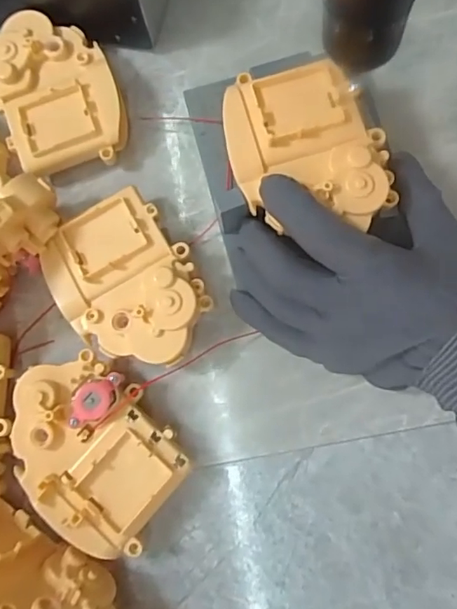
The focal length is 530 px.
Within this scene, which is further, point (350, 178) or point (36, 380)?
point (36, 380)

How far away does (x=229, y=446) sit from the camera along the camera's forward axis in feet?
0.99

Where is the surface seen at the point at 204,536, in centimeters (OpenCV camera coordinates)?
(-1.4, 12.3, 29.5)

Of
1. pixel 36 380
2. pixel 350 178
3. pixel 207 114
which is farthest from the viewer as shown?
pixel 207 114

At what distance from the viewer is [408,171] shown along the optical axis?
0.874 ft

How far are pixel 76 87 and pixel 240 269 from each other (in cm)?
14.6

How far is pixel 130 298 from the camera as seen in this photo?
28.7 cm

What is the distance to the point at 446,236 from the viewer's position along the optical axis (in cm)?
25.9

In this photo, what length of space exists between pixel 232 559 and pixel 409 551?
9.1 cm

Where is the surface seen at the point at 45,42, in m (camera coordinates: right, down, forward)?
(-0.110, -0.159, 0.303)

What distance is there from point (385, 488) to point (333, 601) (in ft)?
0.20

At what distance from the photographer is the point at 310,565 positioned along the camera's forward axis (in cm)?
28.8

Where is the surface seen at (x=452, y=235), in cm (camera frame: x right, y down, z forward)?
(10.8, -3.4, 26.0)

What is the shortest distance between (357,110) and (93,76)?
0.509 ft

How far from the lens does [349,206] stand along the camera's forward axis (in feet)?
0.82

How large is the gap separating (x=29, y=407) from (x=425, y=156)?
263 mm

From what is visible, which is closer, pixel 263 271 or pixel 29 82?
pixel 263 271

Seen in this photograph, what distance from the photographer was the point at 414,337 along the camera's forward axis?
24.8 cm

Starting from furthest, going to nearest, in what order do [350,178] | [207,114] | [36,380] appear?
[207,114]
[36,380]
[350,178]

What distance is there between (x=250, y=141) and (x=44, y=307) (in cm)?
15.9

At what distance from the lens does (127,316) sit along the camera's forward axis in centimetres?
28.2

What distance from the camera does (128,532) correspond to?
271 millimetres

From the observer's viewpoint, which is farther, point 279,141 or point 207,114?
point 207,114
